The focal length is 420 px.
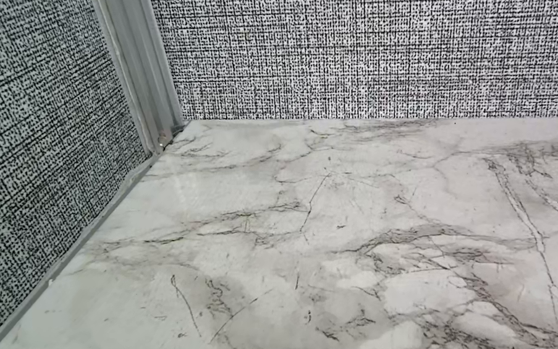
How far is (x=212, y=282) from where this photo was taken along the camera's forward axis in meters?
0.299

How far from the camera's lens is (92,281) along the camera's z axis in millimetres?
320

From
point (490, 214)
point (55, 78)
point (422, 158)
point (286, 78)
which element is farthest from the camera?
point (286, 78)

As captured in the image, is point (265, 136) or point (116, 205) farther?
point (265, 136)

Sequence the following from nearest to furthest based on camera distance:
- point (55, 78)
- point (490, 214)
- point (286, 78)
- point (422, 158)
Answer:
1. point (490, 214)
2. point (422, 158)
3. point (55, 78)
4. point (286, 78)

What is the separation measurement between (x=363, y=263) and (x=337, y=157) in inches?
5.62

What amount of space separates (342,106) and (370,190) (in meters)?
0.182

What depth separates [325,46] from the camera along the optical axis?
49.7cm

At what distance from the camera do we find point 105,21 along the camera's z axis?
49.9cm

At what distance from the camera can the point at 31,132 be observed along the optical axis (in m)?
0.409

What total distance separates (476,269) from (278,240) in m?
0.146

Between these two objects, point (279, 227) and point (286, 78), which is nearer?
point (279, 227)

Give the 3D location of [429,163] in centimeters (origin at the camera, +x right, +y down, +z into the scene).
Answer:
(14.5, -0.9, 37.7)

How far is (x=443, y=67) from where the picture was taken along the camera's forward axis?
0.468m

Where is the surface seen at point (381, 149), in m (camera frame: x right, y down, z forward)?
(0.106, -0.023, 0.409)

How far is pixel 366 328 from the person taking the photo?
24.4 centimetres

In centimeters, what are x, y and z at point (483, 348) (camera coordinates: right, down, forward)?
(11.7, 9.3, 21.8)

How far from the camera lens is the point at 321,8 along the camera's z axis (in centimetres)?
48.2

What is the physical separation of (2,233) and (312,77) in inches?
13.26

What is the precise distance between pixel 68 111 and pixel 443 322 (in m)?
0.395

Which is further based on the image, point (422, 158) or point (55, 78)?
point (55, 78)

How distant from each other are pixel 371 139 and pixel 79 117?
0.981 feet

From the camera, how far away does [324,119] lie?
48.0 centimetres
